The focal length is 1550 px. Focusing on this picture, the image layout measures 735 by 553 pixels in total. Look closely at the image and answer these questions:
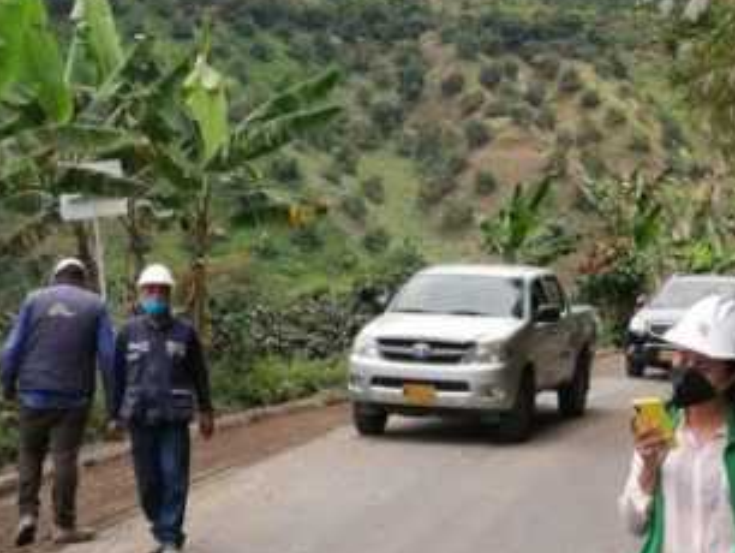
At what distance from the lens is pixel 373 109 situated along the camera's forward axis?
211ft

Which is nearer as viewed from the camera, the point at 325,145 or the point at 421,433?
the point at 421,433

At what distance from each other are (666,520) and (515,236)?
2919 centimetres

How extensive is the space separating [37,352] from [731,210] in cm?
677

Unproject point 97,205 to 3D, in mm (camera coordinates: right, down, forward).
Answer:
(-2519, -660, 14437)

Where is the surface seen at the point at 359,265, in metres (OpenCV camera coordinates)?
(-0.23, -0.29, 42.16)

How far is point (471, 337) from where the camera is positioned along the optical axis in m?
16.0

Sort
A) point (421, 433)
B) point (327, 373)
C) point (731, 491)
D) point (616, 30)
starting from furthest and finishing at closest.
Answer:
point (616, 30), point (327, 373), point (421, 433), point (731, 491)

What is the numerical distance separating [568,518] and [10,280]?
7940 mm

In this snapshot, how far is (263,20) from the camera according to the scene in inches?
2608

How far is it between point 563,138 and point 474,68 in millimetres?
7650

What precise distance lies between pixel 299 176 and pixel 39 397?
41.4 meters

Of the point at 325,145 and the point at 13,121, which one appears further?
the point at 325,145

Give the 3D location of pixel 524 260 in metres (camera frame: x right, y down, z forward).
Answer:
(3.60, -0.36, 35.60)

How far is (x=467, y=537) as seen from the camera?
11009 mm

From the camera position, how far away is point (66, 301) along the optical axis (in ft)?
34.3

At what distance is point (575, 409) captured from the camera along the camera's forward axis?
19.4 m

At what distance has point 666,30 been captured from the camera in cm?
1191

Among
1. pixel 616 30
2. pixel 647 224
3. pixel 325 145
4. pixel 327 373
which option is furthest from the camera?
pixel 616 30

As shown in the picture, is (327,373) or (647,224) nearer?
(327,373)

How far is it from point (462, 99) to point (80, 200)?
5316 cm

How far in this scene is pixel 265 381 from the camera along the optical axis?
2043 cm

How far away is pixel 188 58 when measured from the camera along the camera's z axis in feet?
61.0
